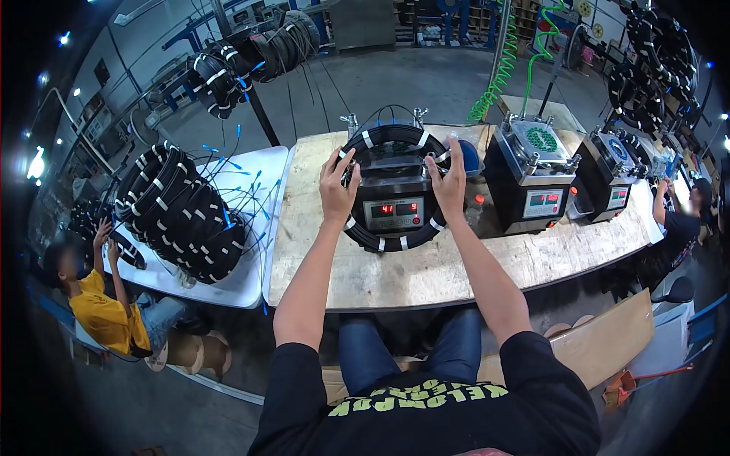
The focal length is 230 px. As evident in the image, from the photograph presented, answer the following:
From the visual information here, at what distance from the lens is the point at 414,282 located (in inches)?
25.31

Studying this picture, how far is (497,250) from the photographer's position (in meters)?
0.666

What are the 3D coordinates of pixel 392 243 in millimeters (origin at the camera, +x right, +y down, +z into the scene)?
(30, 78, 582)

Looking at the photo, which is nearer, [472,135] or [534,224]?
[534,224]

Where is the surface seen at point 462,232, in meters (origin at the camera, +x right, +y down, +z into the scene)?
(0.166, 0.041, 0.456)

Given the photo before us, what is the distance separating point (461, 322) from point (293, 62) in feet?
3.961

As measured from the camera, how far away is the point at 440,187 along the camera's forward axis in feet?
1.609

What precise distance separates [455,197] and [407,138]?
165 millimetres

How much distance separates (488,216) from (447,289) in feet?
0.953

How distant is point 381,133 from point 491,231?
0.482 m

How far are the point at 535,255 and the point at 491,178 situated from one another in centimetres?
30.2

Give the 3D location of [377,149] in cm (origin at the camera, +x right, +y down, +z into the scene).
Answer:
(-0.7, -14.8, 53.5)

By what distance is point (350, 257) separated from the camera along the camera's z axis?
694 millimetres

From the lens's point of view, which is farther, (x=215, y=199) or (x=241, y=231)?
(x=241, y=231)

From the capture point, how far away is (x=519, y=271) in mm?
621

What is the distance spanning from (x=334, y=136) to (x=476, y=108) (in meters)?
0.651

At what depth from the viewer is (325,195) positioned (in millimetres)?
493

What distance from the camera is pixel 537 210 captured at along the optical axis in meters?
0.580

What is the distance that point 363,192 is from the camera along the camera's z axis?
0.578 m

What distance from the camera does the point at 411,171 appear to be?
584mm

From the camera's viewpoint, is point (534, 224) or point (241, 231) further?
point (241, 231)
